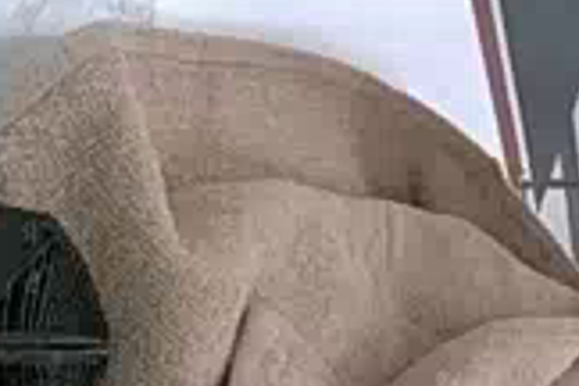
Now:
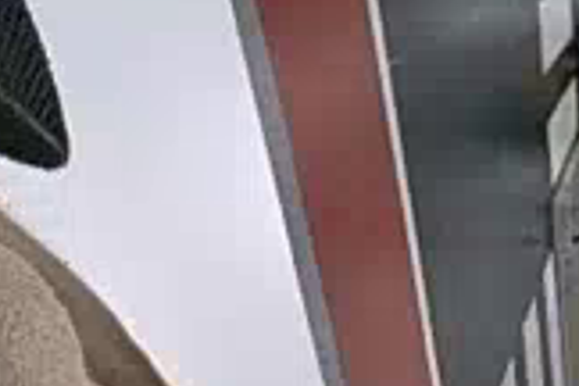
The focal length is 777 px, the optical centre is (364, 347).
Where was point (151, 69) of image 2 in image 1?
out of view
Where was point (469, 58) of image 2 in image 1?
out of view
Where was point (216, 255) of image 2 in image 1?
out of view
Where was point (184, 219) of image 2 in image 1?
out of view
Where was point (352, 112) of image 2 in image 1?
out of view
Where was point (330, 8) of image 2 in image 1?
out of view
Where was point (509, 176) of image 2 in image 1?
out of view
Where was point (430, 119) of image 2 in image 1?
out of view
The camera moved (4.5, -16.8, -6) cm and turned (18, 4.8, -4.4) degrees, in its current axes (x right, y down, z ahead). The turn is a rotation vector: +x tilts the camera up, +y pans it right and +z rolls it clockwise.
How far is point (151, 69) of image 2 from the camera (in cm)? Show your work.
In image 1: out of view, so can't triangulate
Estimated depth ≈ 39.6 cm
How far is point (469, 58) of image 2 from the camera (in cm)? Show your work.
In image 1: out of view, so can't triangulate
Estimated depth ≈ 420.3 cm
